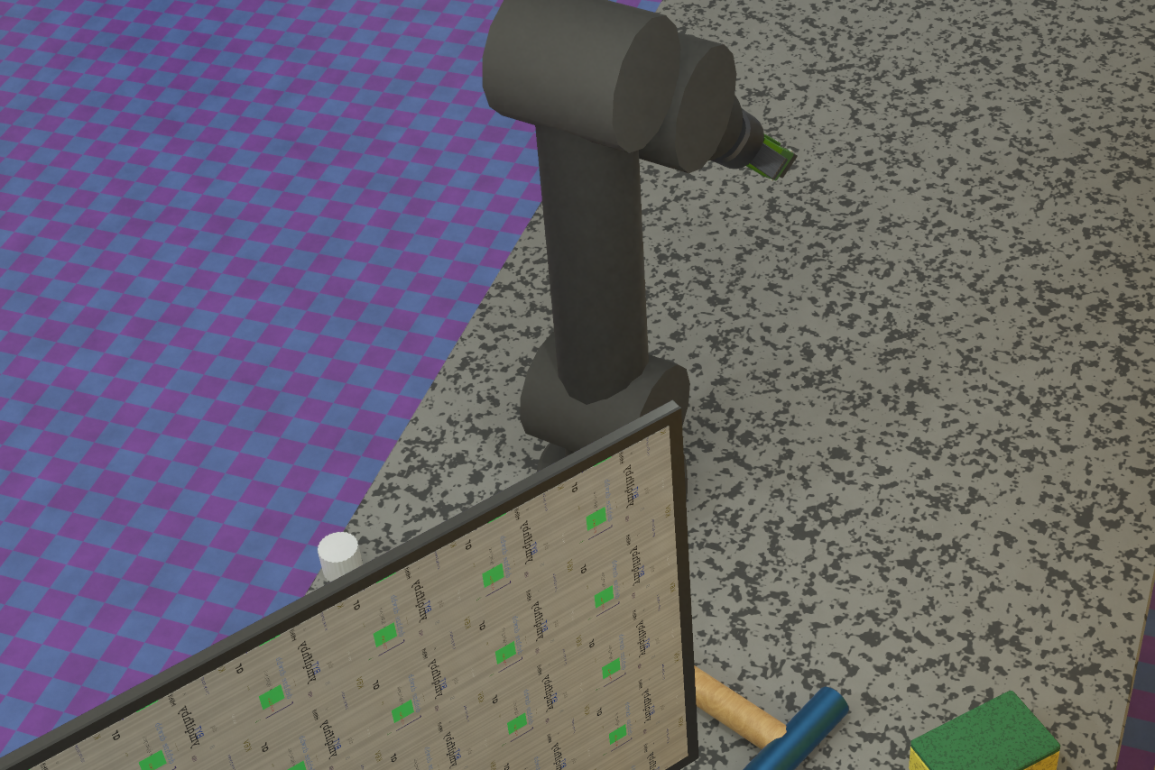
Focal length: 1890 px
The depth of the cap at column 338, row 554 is 1.55 m.
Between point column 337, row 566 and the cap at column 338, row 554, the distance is 0.01 m.
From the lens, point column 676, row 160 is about 1.37 m away.
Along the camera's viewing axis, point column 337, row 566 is 1.54 m out.
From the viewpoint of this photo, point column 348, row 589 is 0.95 m away.
